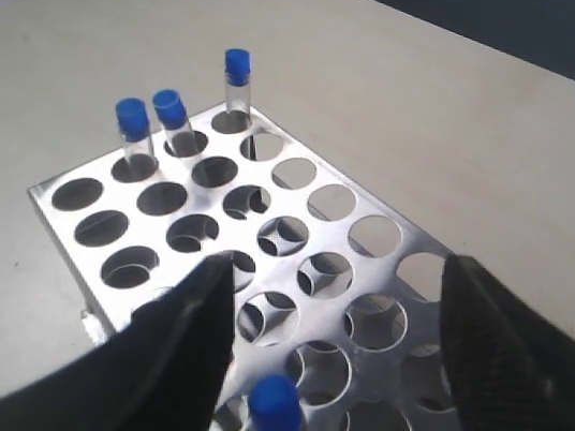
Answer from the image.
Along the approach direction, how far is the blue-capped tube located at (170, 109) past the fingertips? about 4.5in
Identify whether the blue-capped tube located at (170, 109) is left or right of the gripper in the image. left
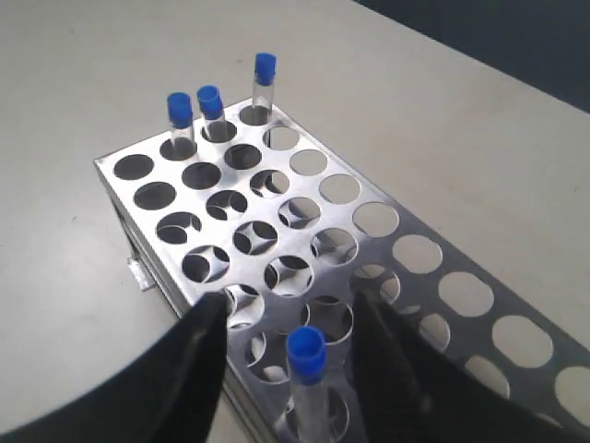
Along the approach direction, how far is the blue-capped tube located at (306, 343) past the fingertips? about 0.4in
